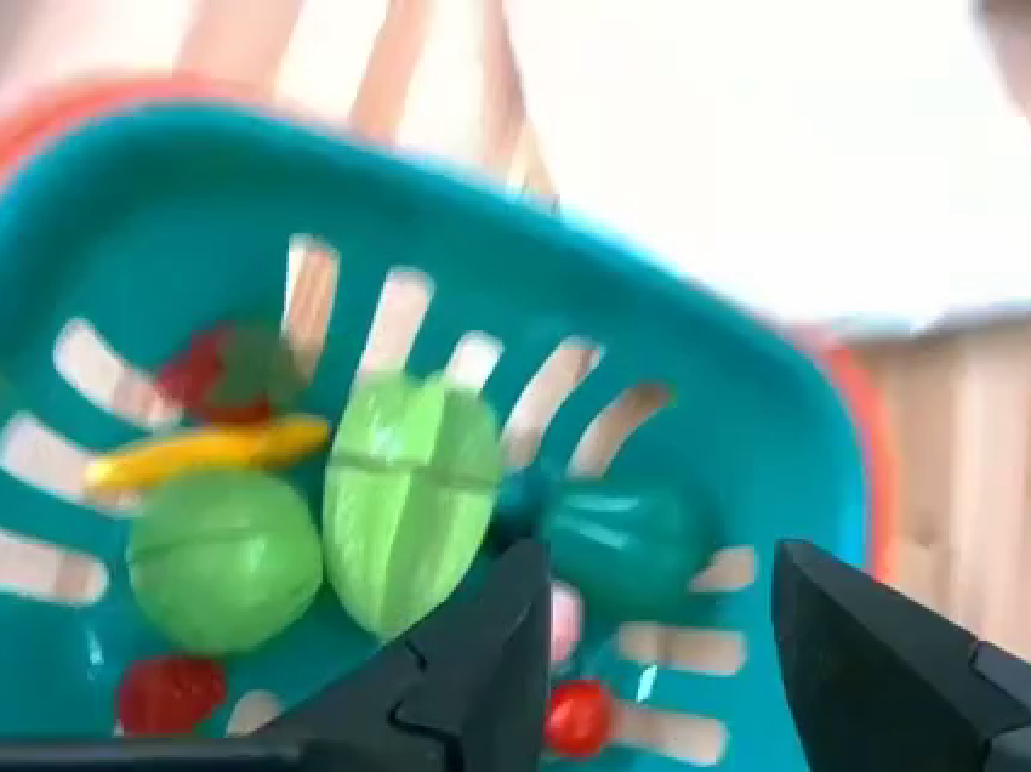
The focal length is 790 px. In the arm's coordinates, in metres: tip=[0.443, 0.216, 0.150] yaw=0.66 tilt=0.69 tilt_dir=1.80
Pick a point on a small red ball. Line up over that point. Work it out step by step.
Small red ball: at (580, 714)
Going straight down, the gripper lands at: (477, 628)
Offset right in the picture: about 0.031 m
Offset up in the picture: about -0.027 m
Picture right, in the arm's axes = (cos(yaw), sin(yaw)) = (cos(0.66), sin(0.66)) = (0.790, 0.613)
Picture up, in the arm's axes = (-sin(yaw), cos(yaw)) = (-0.613, 0.790)
Move = offset right * picture right + offset up * picture up = 0.031 * (0.790, 0.613) + (-0.027) * (-0.613, 0.790) = (0.041, -0.002) m
Goal = tip + move = (0.443, 0.216) + (0.041, -0.002) = (0.484, 0.214) m
Length of the move = sqrt(0.041^2 + (-0.002)^2) = 0.041 m
Lined up already (within 0.02 m)? 0.041 >= 0.02, so no
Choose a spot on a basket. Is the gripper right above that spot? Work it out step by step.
Basket: at (166, 202)
Going straight down, the gripper lands at: (477, 628)
Offset right in the picture: about -0.091 m
Offset up in the picture: about 0.093 m
Picture right, in the arm's axes = (cos(yaw), sin(yaw)) = (cos(0.66), sin(0.66)) = (0.790, 0.613)
Picture up, in the arm's axes = (-sin(yaw), cos(yaw)) = (-0.613, 0.790)
Move = offset right * picture right + offset up * picture up = -0.091 * (0.790, 0.613) + 0.093 * (-0.613, 0.790) = (-0.129, 0.018) m
Goal = tip + move = (0.443, 0.216) + (-0.129, 0.018) = (0.314, 0.234) m
Length of the move = sqrt((-0.129)^2 + 0.018^2) = 0.130 m
Lined up (within 0.02 m)? 0.130 >= 0.02, so no
